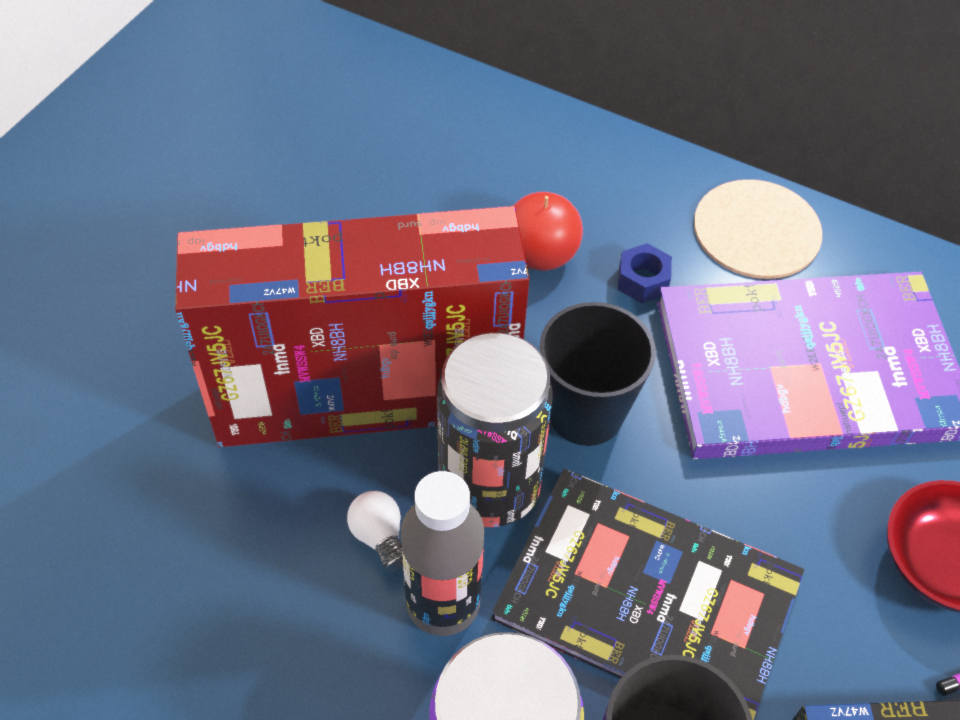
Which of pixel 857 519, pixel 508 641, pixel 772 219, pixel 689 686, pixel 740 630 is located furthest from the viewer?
pixel 772 219

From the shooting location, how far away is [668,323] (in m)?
0.88

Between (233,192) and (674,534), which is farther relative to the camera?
(233,192)

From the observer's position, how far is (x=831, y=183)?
1.24m

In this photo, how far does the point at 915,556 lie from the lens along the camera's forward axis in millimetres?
779

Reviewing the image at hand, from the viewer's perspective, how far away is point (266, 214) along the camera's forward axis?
94.4 cm

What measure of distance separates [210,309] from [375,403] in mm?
150

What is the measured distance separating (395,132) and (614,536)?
418 millimetres

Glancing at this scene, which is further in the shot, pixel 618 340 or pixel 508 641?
pixel 618 340

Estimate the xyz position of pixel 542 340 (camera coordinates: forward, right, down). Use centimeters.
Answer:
(77.8, 4.2, -1.3)

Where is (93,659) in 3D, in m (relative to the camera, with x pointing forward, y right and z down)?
(0.729, -0.241, 0.187)

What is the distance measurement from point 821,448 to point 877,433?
39 millimetres

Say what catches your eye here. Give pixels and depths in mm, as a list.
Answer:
- bulb (378, 526): 754 mm
- book (810, 364): 848 mm

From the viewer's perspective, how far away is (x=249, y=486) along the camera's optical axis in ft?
2.63

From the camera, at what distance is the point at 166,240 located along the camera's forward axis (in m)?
0.93

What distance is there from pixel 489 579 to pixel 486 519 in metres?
0.04

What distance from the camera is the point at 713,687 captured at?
26.18 inches

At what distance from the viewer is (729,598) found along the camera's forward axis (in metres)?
0.75
